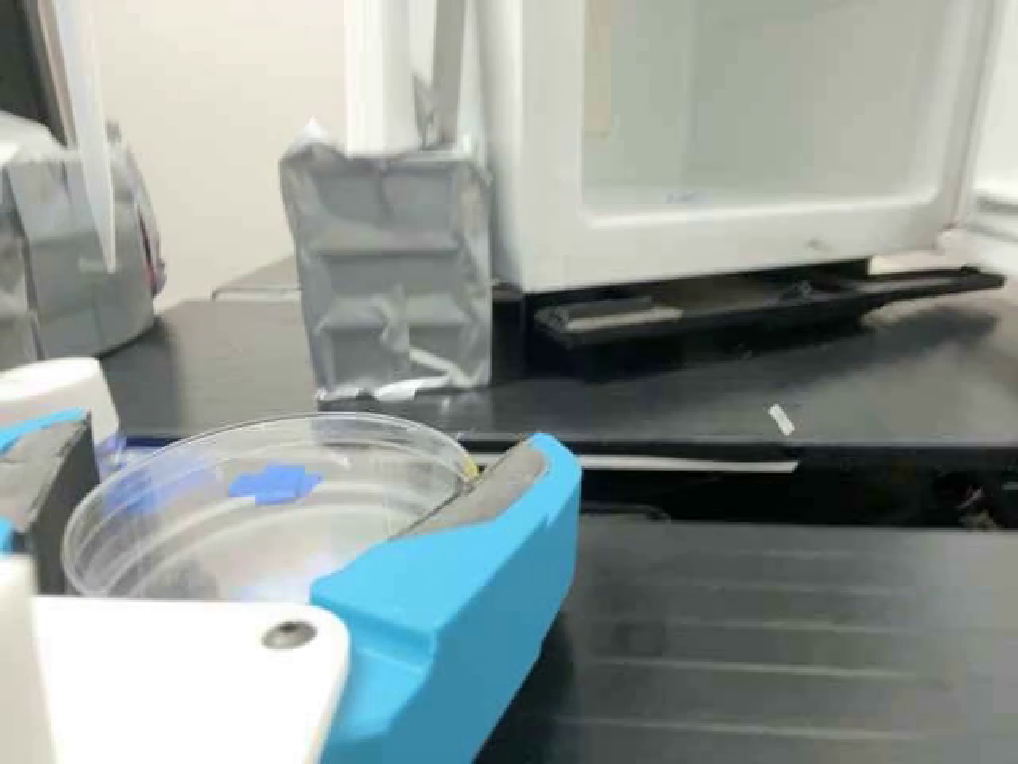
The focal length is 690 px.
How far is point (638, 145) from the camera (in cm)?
68.1
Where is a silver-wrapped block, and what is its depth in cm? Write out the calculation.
Location: (392, 277)
Edges: (383, 154), (392, 400)
Size in the image = √((392 − 383)² + (400 − 154)²) = 246 px
Real size ≈ 11.5 cm
Distance = focal length × real size ÷ size in the image = 690 × 11.5 ÷ 246 = 32.3 cm
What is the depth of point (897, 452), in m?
0.270
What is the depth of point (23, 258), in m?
0.353
